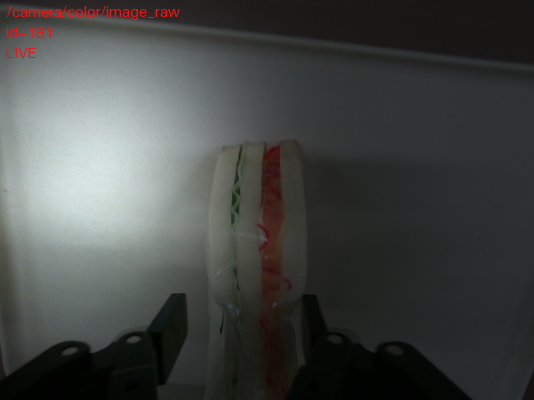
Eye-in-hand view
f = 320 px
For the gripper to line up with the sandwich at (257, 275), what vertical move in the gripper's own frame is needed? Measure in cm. up 2.6 centimetres
